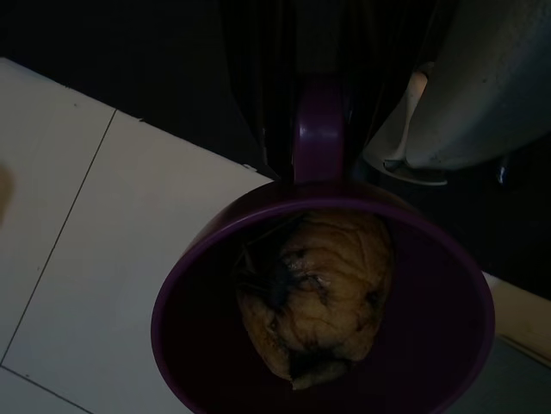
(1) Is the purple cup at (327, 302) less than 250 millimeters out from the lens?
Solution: Yes
